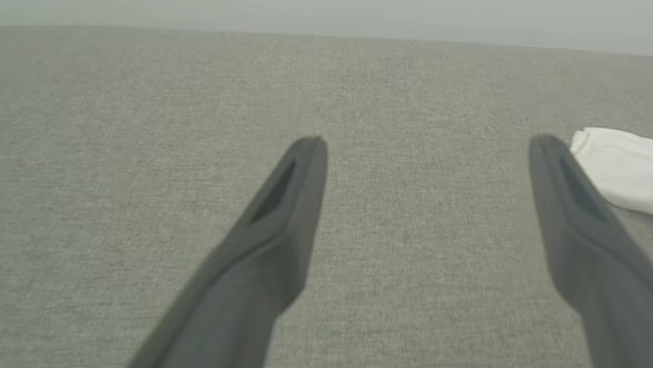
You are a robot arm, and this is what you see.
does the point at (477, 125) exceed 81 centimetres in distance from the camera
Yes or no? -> No
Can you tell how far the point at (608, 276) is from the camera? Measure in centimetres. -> 6.7
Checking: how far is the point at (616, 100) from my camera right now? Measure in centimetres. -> 36.5
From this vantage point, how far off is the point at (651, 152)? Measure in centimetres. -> 29.4
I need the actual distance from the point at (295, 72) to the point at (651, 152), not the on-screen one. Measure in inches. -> 10.4
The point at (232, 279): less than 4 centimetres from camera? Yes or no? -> No
